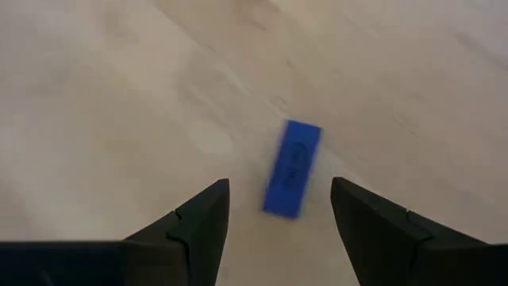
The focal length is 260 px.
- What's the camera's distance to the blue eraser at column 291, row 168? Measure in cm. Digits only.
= 14
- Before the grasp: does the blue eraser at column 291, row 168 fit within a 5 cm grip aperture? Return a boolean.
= true
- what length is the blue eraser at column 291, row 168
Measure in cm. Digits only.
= 5
